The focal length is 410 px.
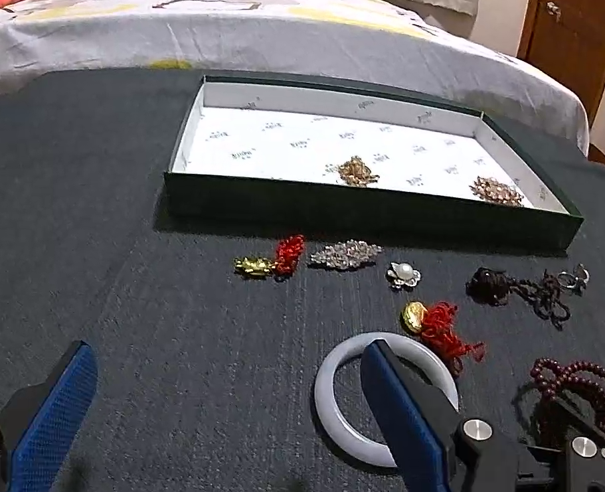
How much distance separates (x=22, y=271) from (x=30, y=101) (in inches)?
12.31

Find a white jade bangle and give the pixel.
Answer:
(337, 378)

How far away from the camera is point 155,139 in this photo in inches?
13.31

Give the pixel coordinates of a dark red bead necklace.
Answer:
(579,384)

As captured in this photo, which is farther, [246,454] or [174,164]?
[174,164]

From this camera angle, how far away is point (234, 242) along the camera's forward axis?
0.247m

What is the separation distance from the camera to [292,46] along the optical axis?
61.3cm

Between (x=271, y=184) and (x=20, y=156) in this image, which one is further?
(x=20, y=156)

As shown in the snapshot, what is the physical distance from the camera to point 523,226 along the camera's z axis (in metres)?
0.282

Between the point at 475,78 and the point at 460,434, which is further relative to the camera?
the point at 475,78

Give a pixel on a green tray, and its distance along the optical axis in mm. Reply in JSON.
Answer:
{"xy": [370, 216], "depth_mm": 262}

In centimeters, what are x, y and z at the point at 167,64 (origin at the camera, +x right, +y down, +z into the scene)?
(-21.5, -30.3, 60.5)

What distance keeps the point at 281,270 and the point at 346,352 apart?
0.063 meters

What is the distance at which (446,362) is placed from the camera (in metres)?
0.199

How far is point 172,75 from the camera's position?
55.3 cm

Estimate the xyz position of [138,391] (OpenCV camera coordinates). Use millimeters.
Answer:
(-69, 64, 159)

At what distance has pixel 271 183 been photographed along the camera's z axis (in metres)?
0.240

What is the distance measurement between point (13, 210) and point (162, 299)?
14.2 cm

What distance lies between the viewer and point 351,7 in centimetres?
93.8

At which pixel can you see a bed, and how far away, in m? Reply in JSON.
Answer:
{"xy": [164, 26], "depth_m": 0.585}

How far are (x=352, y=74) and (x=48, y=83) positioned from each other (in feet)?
1.578
